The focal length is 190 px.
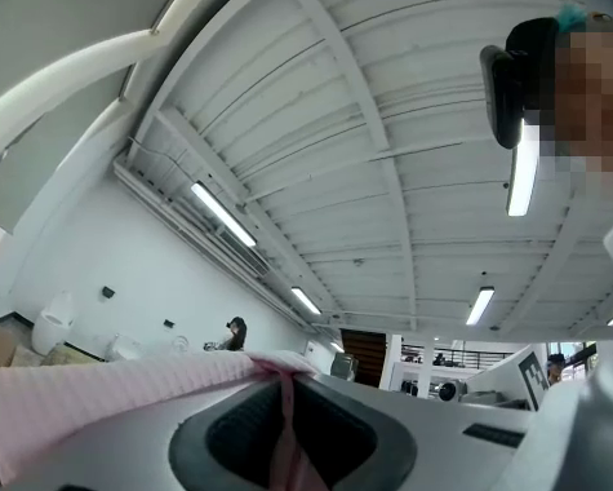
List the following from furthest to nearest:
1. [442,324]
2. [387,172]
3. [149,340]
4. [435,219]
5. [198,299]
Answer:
[442,324] > [198,299] > [149,340] > [435,219] > [387,172]

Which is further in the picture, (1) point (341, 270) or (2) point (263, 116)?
(1) point (341, 270)

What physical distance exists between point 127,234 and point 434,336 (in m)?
5.829

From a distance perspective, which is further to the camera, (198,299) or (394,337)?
(394,337)

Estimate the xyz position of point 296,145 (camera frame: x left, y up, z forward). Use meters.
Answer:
(0.084, 0.952, 1.798)

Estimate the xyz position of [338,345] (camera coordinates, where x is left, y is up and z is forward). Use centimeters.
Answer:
(-95.3, -276.2, 497.5)

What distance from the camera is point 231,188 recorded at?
7.135ft

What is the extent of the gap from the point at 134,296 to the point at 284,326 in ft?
11.292

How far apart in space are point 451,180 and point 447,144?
18.17 inches

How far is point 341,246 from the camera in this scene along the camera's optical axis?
106.69 inches

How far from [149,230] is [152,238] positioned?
0.136 metres

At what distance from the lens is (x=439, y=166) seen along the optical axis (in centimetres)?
153.7

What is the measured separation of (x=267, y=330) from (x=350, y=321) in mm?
1957

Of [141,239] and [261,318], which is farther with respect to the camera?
[261,318]

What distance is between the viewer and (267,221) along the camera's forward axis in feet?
8.623

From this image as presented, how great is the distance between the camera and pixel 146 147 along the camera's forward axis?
6.667 ft

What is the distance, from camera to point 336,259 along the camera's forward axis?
2954 mm

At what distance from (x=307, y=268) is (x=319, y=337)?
9.078 feet

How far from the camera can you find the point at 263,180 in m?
2.212

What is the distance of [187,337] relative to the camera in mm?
2674

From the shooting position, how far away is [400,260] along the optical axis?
2.541 m

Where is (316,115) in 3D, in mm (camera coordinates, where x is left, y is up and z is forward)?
(-103, 1094, 1545)

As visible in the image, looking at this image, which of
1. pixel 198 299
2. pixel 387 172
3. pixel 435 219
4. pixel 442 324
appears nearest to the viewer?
pixel 387 172
